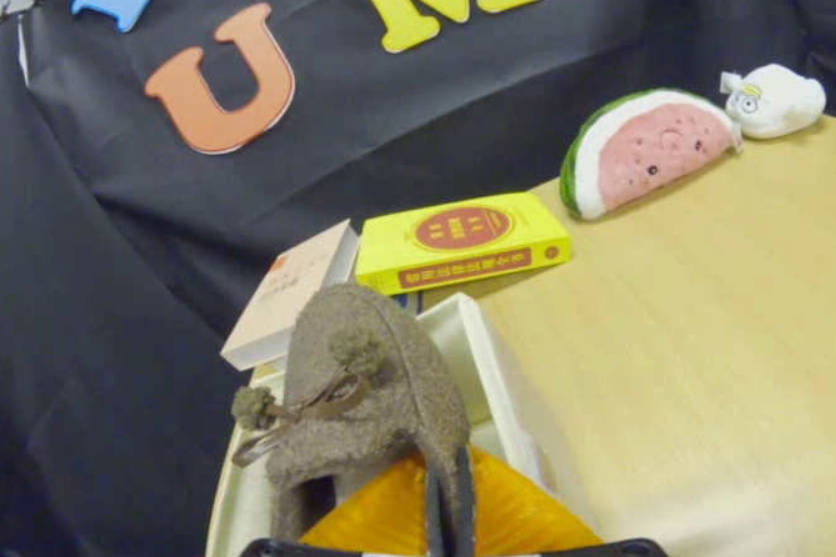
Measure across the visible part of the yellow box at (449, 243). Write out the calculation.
Real size ≈ 27.0 cm
Edge pixels: (356, 260), (561, 223)
Size in the image = sqrt((561 - 356)^2 + (260 - 223)^2) = 208 px
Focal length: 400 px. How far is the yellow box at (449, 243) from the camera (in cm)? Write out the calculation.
Depth = focal length * real size / size in the image = 400 * 27.0 / 208 = 51.9 cm
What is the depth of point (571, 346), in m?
0.380
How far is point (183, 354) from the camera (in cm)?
76.8
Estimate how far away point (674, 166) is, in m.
0.497
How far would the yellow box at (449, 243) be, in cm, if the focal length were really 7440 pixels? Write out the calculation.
Depth = focal length * real size / size in the image = 7440 * 27.0 / 208 = 965.8 cm
